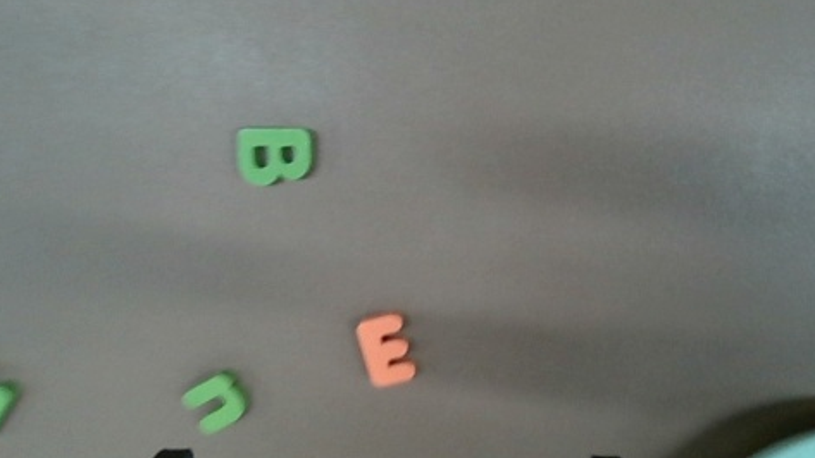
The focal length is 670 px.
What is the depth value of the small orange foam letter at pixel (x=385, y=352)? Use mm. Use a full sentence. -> Along the camera's viewing axis, the small orange foam letter at pixel (x=385, y=352) is 303 mm out.
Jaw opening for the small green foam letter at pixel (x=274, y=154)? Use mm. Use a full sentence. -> Width-wise, the small green foam letter at pixel (x=274, y=154) comes in at 23 mm.
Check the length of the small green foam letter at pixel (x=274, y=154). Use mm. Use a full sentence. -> Based on the photo, the length of the small green foam letter at pixel (x=274, y=154) is estimated at 33 mm.
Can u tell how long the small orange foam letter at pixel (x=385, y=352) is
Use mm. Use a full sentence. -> Judging from the image, the small orange foam letter at pixel (x=385, y=352) is about 34 mm long.
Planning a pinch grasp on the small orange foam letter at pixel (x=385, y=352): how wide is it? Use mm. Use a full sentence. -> Side to side, the width of the small orange foam letter at pixel (x=385, y=352) is about 21 mm.
